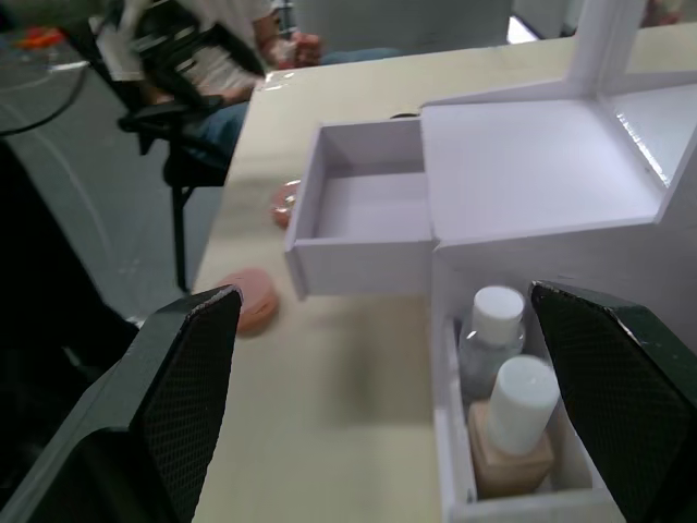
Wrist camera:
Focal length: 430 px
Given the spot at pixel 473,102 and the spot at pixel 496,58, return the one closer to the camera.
The spot at pixel 473,102
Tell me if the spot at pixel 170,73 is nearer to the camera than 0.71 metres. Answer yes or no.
Yes
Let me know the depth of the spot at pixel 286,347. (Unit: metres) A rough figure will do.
~0.33 metres
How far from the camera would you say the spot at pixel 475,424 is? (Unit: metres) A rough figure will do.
~0.21 metres
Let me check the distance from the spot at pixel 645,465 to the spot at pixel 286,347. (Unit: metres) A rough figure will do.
~0.29 metres
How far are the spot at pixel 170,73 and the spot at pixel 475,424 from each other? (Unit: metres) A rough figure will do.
~0.38 metres
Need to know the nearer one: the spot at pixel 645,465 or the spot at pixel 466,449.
The spot at pixel 645,465
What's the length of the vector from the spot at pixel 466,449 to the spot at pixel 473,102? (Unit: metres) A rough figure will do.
~0.25 metres
